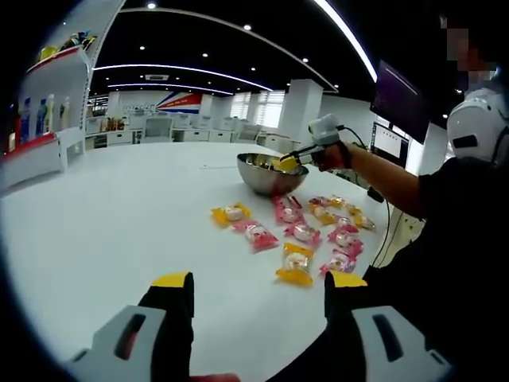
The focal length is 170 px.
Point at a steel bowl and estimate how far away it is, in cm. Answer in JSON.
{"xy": [269, 182], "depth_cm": 38.6}
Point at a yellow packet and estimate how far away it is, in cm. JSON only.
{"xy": [294, 272], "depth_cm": 20.5}
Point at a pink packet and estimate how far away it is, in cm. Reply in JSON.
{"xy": [305, 234], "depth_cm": 29.0}
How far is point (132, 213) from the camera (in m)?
0.258
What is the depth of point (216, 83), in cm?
541.9
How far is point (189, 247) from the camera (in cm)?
22.8
